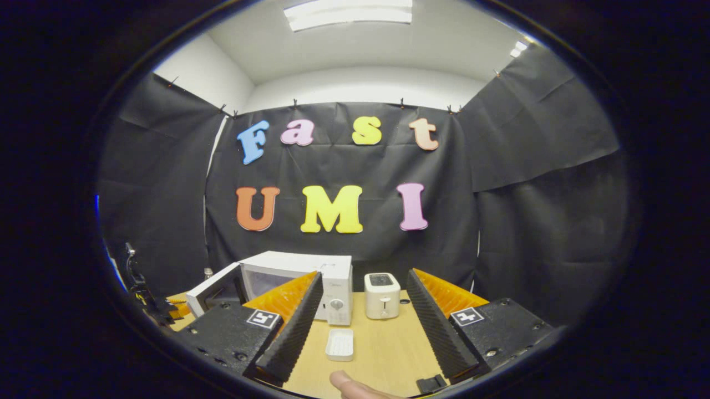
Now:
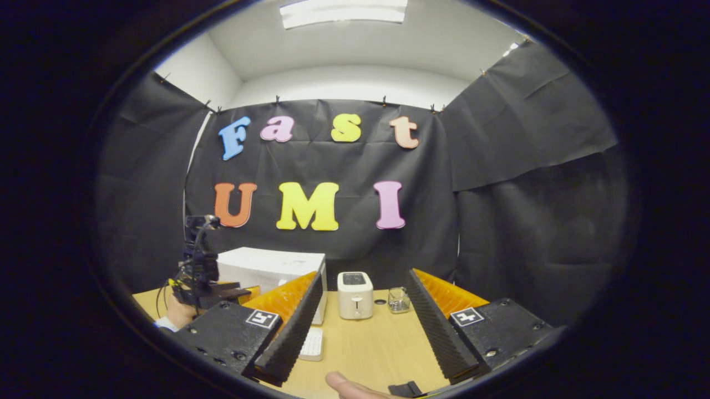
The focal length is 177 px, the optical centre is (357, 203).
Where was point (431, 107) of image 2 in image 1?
[448, 108]
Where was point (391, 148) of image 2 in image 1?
[412, 150]
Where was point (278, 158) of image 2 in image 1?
[300, 162]
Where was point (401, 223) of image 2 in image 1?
[424, 224]
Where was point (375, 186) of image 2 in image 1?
[398, 188]
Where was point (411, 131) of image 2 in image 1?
[431, 132]
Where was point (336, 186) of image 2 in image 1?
[359, 189]
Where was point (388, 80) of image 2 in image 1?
[405, 81]
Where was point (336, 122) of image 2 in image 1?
[357, 125]
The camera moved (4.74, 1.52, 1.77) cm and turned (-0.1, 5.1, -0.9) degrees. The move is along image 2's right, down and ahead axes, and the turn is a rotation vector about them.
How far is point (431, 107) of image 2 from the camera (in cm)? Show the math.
Match in image 1: (448, 108)
Lens distortion: too large to triangulate
Depth ≈ 118.5 cm
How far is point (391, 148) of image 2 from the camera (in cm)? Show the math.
Match in image 1: (412, 150)
Lens distortion: too large to triangulate
Depth ≈ 107.3 cm
